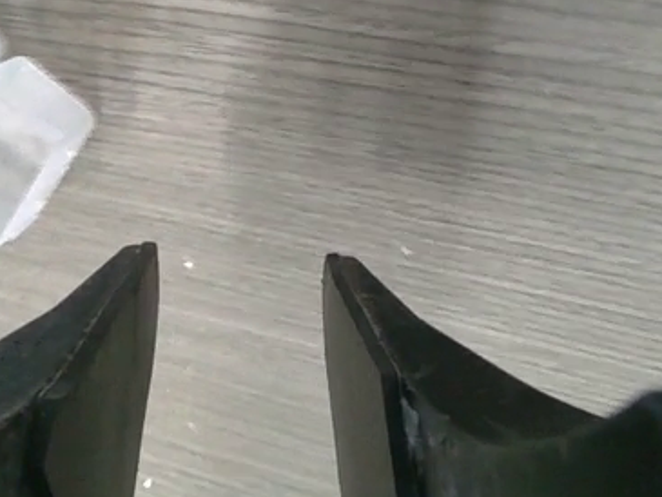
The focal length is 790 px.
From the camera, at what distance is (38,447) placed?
2.66 inches

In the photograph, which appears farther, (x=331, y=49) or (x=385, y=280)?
(x=385, y=280)

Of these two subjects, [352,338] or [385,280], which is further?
[385,280]

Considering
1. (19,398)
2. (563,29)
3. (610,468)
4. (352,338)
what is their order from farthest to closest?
(563,29), (352,338), (19,398), (610,468)

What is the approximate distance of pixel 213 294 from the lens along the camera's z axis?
204mm

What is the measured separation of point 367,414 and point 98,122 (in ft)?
0.401

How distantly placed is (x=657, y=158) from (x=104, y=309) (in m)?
0.110

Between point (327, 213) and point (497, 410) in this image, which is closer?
point (497, 410)

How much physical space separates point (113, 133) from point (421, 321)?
0.109m

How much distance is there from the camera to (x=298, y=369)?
20.9 cm

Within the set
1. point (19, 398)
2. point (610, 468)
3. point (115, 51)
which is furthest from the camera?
point (115, 51)

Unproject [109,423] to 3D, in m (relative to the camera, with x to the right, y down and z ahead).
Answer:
(-0.028, 0.022, 0.100)

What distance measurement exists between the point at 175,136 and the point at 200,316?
0.051 m

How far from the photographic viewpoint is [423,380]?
8.7 centimetres

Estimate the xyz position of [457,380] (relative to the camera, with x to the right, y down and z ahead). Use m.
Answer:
(0.013, 0.014, 0.088)

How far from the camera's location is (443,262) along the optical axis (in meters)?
0.182

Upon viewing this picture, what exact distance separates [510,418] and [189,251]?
0.135 m

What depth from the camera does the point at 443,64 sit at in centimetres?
15.9

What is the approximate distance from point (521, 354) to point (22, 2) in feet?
0.469

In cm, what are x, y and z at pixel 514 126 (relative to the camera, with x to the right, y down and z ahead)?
(3.7, -2.5, 16.1)

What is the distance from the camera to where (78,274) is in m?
0.213

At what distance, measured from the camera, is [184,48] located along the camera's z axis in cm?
17.1

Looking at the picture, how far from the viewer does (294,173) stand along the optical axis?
0.180m
